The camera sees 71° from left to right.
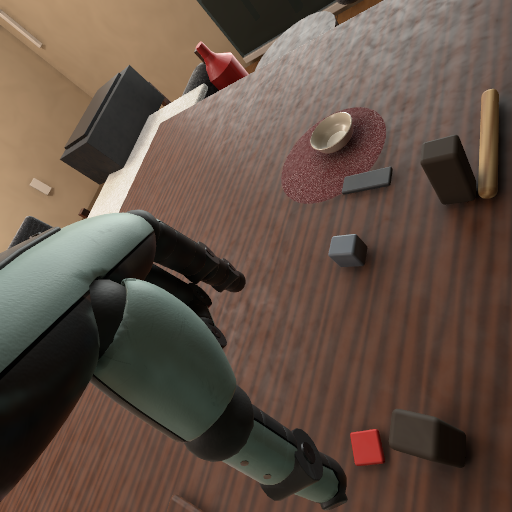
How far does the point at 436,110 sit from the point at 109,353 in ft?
3.106

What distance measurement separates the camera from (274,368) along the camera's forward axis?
2.585 feet

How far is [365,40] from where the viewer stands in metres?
1.132

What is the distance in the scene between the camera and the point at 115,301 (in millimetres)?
75

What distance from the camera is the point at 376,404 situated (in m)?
0.620

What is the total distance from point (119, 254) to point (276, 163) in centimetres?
109.3

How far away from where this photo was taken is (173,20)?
3340 mm

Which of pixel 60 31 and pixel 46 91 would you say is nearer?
pixel 60 31

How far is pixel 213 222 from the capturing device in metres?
1.212

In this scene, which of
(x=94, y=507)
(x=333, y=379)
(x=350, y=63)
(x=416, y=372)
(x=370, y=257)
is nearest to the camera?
(x=416, y=372)

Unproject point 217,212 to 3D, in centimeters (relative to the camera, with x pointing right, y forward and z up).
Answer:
(-13.1, 122.5, 14.8)

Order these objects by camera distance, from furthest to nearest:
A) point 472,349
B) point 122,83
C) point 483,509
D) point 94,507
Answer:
1. point 122,83
2. point 94,507
3. point 472,349
4. point 483,509

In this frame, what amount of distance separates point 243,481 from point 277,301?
0.380 metres

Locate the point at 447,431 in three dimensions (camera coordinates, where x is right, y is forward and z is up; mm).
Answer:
(241, 451, -221)

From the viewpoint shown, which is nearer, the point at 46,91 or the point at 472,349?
the point at 472,349

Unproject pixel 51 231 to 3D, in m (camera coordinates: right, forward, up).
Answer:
(-0.048, 0.085, 0.006)

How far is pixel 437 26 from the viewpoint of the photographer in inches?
37.52

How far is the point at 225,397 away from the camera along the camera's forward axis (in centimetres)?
8.3

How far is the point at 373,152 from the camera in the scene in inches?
34.99

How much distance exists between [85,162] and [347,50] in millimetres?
1707

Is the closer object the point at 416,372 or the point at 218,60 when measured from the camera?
the point at 416,372

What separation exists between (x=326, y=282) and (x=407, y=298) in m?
0.184

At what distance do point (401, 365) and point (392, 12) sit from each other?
42.27 inches
